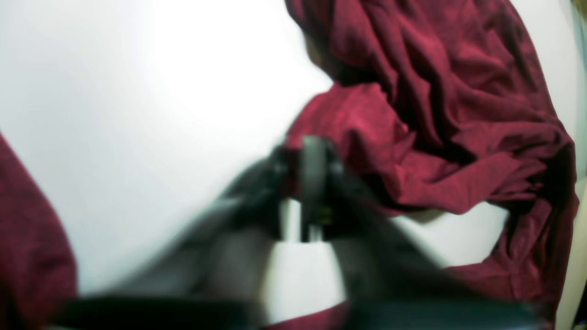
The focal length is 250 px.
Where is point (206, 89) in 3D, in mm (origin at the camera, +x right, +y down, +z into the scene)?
(-40, -34, 108)

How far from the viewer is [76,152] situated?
0.087 meters

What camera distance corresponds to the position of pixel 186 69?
0.341 feet

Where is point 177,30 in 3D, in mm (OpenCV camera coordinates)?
(-50, -57, 102)

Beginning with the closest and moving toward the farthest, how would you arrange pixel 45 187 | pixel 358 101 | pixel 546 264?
pixel 45 187 → pixel 358 101 → pixel 546 264

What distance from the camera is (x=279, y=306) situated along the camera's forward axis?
130mm

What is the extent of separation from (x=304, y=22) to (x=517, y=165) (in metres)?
0.210

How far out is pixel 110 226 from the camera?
3.65 inches

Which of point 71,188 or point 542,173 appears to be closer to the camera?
point 71,188

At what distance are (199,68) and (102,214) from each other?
69 millimetres

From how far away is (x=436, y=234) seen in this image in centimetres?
20.3

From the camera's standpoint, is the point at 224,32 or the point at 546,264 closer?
the point at 224,32

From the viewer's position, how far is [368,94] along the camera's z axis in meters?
0.129

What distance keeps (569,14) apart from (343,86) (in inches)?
17.72

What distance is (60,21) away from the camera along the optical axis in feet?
0.275

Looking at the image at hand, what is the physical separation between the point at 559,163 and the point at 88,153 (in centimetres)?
37.4

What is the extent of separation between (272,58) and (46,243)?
0.115 metres

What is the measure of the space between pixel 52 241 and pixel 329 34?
0.464 feet

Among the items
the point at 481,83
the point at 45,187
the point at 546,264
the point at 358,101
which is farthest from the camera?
the point at 546,264

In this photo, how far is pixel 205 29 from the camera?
10.7 cm

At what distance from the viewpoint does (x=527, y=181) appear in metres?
0.241

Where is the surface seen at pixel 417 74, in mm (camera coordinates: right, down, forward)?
(70, -55, 147)
